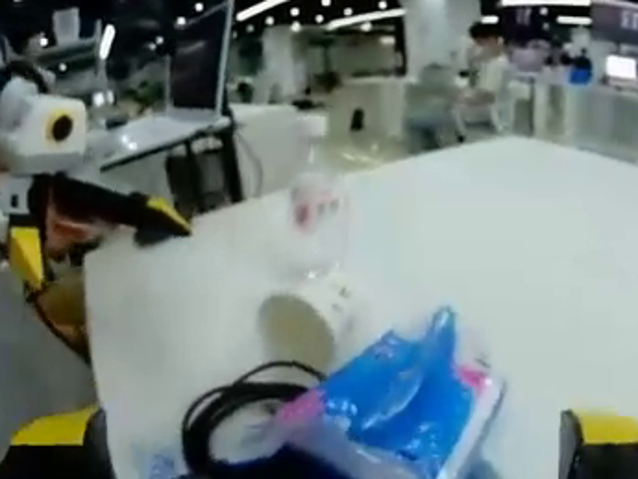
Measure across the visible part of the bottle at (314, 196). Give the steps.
True span ≈ 5.5 cm
Opposite edges: (291, 196), (344, 196)
Apparent span = 344 - 291 = 53 px
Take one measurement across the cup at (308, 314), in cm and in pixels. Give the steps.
True span ≈ 6.8 cm
Opposite edges: (265, 301), (349, 327)
Apparent span = √((349 - 265)² + (327 - 301)²) = 88 px
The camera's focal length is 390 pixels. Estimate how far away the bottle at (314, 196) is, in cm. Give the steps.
Distance = focal length × true span / apparent span = 390 × 5.5 / 53 = 40.5 cm
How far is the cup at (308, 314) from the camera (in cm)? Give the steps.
Distance = focal length × true span / apparent span = 390 × 6.8 / 88 = 30.1 cm
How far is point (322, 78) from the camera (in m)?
4.955
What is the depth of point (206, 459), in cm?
20.9
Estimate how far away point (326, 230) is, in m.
0.407
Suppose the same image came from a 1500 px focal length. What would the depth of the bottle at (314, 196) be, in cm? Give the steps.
Distance = focal length × true span / apparent span = 1500 × 5.5 / 53 = 155.7 cm
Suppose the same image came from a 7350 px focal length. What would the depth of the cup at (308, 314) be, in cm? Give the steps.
Distance = focal length × true span / apparent span = 7350 × 6.8 / 88 = 568.0 cm
